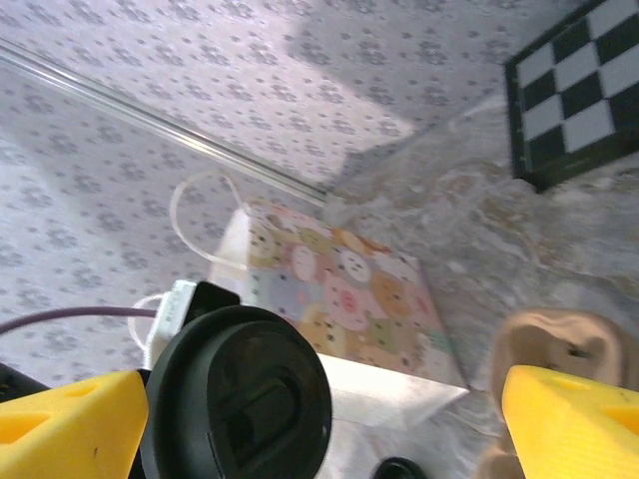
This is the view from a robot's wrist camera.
State which side of the image the lid should be moved toward to align with the gripper.
Right.
In this image, would the lid be right or left of the cartoon-printed bag at pixel (353, 294)?
Left.
So to get the cartoon-printed bag at pixel (353, 294) to the lid, are we moving it closer to the camera or farther from the camera?
Closer.
